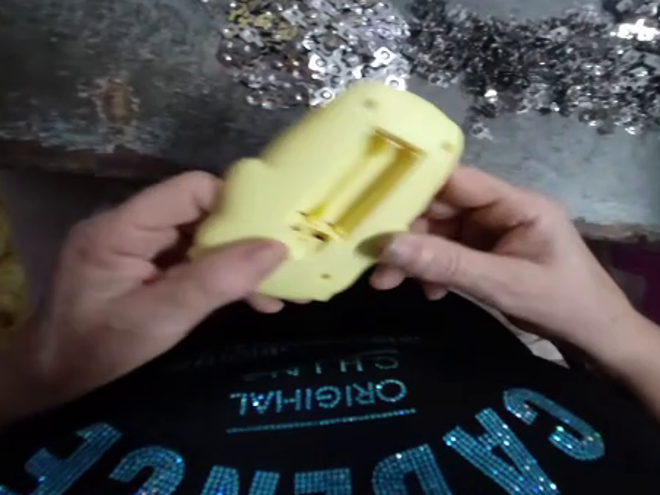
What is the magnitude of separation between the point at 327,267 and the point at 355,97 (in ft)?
0.28

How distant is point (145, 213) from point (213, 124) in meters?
0.09

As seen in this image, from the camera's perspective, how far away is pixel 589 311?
0.18m

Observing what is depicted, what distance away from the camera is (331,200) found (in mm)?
179

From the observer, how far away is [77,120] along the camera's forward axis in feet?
0.80

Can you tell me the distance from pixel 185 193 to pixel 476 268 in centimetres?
11.4

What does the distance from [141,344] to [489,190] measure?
0.15 m

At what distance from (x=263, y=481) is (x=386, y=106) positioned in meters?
0.17

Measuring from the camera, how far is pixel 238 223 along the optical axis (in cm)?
17.4

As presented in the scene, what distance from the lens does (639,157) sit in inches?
9.88

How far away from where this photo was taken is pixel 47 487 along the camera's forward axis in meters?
0.17

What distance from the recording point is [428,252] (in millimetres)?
176

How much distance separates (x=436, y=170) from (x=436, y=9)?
0.15 meters

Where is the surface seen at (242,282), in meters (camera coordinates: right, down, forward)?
(-0.029, 0.015, 0.174)

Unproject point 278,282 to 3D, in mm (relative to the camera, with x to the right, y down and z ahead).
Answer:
(-19, 17, 192)

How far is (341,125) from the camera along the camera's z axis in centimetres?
15.5

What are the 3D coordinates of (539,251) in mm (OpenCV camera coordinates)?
(85, 2, 182)

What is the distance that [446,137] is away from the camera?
16.5cm
